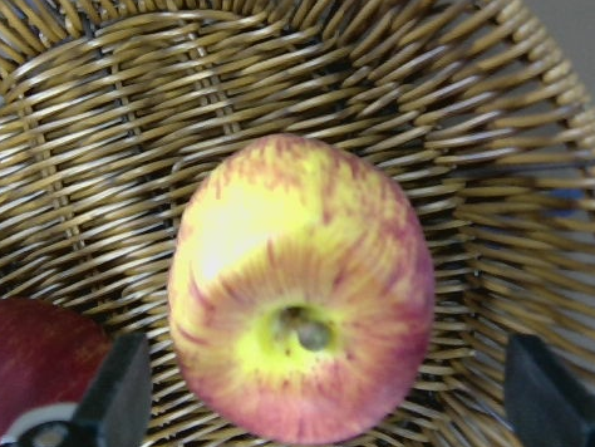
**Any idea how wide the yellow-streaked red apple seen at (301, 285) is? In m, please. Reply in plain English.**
Somewhere near 0.070 meters.

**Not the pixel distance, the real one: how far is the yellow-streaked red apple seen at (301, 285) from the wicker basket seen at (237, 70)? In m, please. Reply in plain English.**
The distance is about 0.079 meters.

